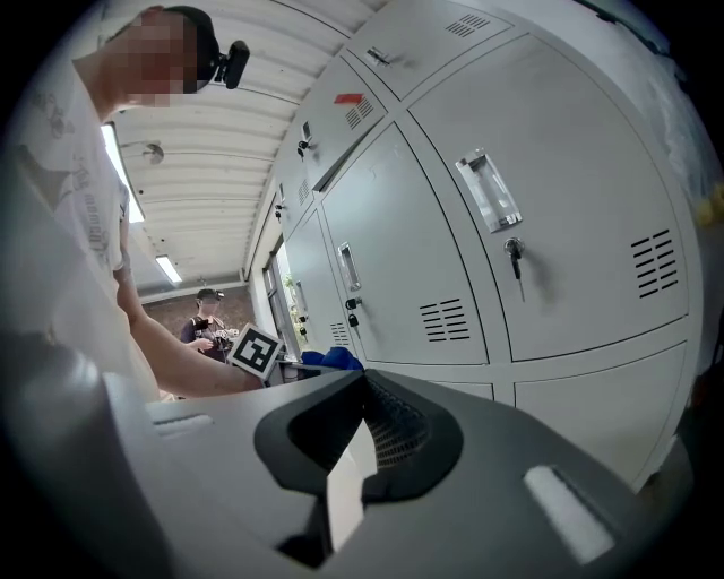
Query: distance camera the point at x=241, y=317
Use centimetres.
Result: ~354.6 cm.
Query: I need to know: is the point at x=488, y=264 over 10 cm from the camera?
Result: Yep.
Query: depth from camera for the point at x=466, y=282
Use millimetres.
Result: ~202 mm.
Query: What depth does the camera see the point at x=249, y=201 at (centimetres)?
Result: ~208.5 cm.
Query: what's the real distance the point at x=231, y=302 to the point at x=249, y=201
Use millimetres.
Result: ~2611 mm.
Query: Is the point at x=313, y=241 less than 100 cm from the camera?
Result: Yep.
